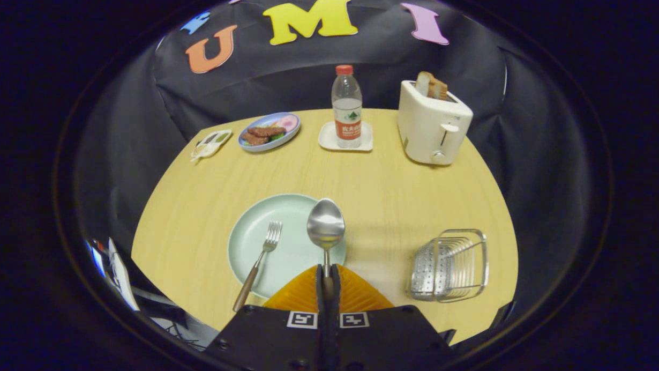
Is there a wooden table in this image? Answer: yes
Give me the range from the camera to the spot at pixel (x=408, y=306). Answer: about 58 mm
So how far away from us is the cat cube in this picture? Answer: I can't answer that: there isn't a cat cube in the photo.
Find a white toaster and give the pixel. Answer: (x=432, y=124)
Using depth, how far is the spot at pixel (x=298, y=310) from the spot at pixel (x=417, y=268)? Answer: about 215 mm
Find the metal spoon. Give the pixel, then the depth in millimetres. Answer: (x=326, y=225), 163 mm
